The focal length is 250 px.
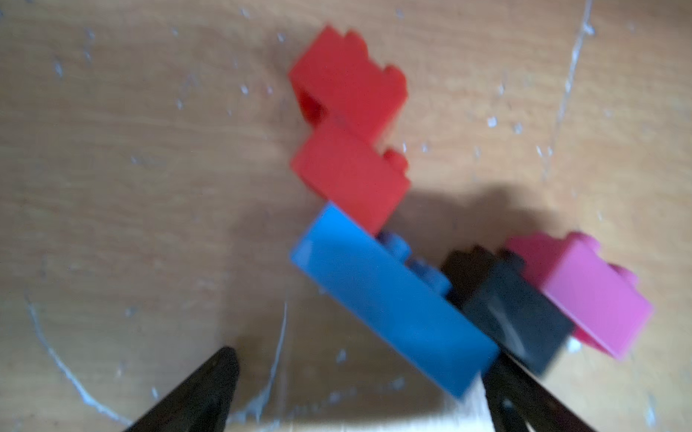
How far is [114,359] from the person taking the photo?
9.9 cm

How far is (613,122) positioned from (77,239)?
227mm

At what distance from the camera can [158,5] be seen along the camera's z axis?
0.338 feet

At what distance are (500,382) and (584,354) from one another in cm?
5.8

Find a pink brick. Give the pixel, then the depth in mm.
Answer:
[591,295], 71 mm

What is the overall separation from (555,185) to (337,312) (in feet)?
0.349

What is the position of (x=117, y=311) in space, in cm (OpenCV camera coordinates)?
(-8.8, 3.5, 9.9)

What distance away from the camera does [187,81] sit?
10.3cm

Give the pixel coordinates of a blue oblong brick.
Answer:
[390, 301]

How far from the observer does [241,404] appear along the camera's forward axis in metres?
0.099

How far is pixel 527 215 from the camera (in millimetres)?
105

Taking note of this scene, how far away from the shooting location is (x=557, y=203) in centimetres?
10.6

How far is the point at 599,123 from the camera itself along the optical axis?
0.351 feet

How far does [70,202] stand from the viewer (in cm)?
10.0

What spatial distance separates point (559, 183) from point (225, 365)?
5.87 inches

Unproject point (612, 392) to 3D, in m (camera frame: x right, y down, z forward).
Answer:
(0.115, 0.072, 0.104)

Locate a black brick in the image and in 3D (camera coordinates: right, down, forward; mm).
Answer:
(518,312), at (50, 26, 71)
